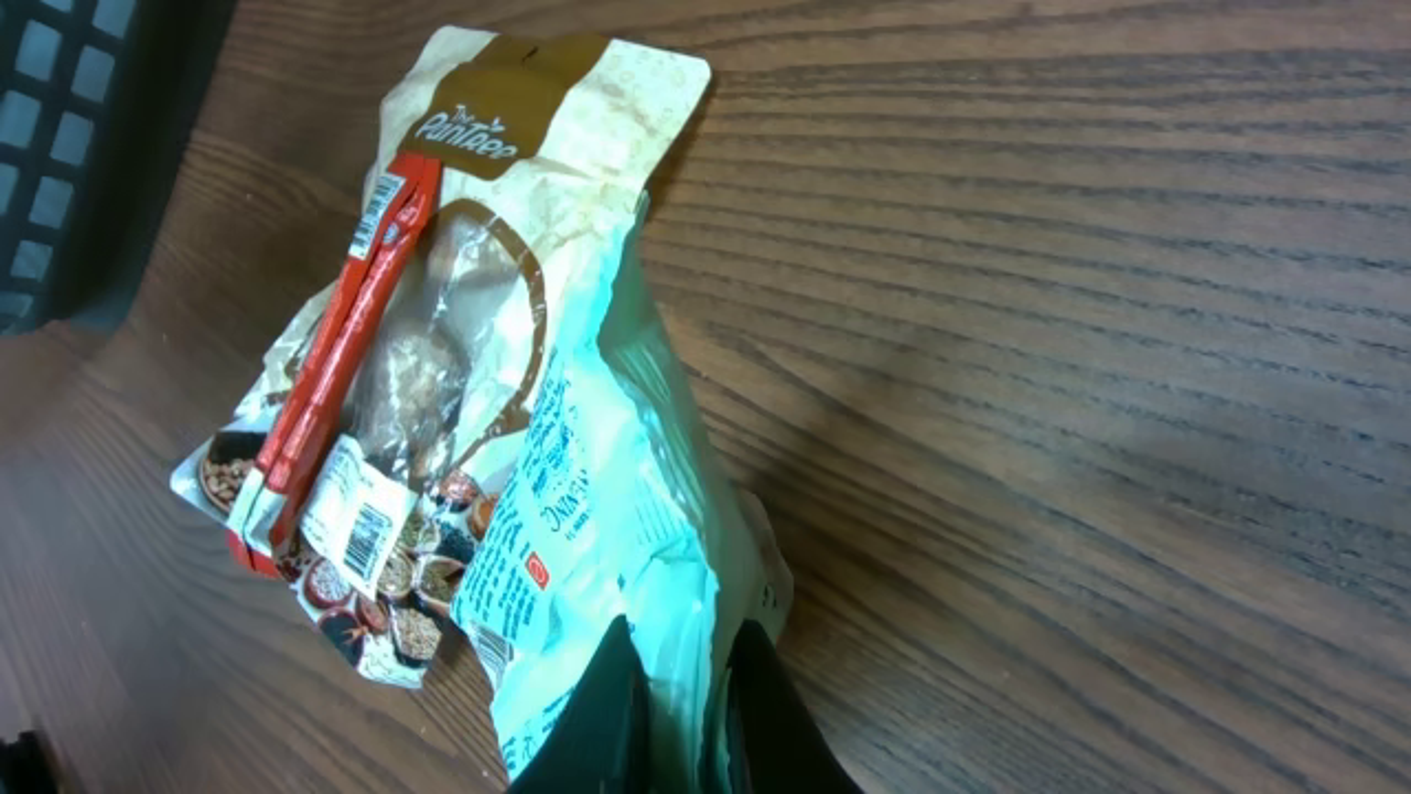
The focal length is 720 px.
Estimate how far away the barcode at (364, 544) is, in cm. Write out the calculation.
True size ≈ 2.1 cm
Opposite edges: (354, 569), (378, 512)
Size in pixels = √((378 − 354)² + (569 − 512)²) = 62 px
Distance from the camera = focal length × true size ÷ size in pixels = 720 × 2.1 ÷ 62 = 24.4 cm
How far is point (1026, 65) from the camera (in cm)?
17.3
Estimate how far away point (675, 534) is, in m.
0.090
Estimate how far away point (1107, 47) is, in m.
0.164
